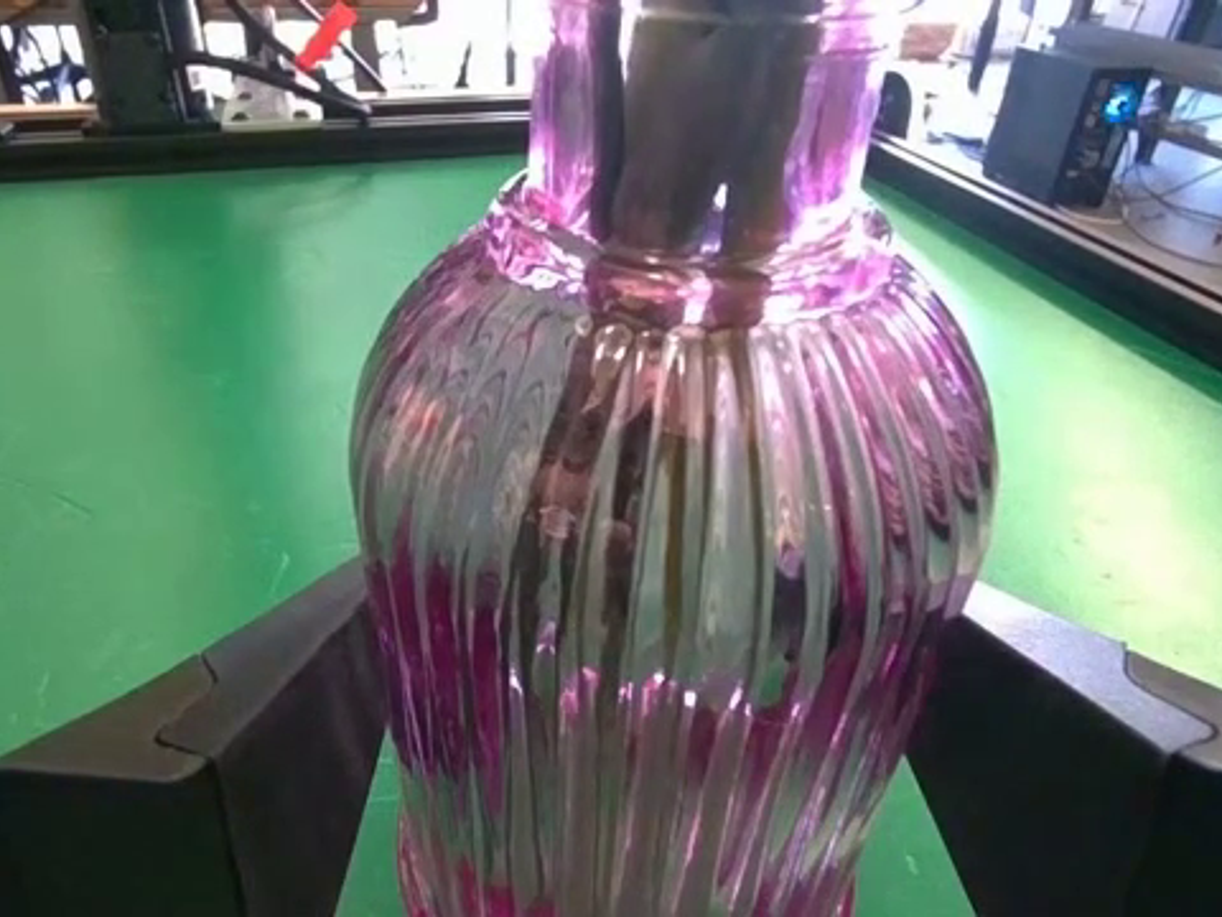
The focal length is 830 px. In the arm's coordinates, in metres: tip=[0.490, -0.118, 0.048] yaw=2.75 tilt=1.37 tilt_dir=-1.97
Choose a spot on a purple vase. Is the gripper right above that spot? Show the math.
Purple vase: at (673, 429)
Going straight down, the gripper lands at: (625, 827)
Gap right in the picture ≈ -0.005 m (as if seen from straight overhead; perspective puts the point's pixel right of the landing spot)
Gap up in the picture ≈ -0.027 m (as if seen from straight overhead; perspective puts the point's pixel above the landing spot)
Picture right, in the arm's axes = (cos(yaw), sin(yaw)) = (cos(2.75), sin(2.75)) = (-0.924, 0.382)
Picture up, in the arm's axes = (-sin(yaw), cos(yaw)) = (-0.382, -0.924)
Move = gap right × picture right + gap up × picture up = -0.005 × (-0.924, 0.382) + (-0.027) × (-0.382, -0.924) = (0.015, 0.023) m
Goal = tip + move = (0.490, -0.118) + (0.015, 0.023) = (0.505, -0.095) m
Length of the move = √(0.015² + 0.023²) = 0.027 m
Lined up (within 0.02 m)? 0.027 ≥ 0.02, so no
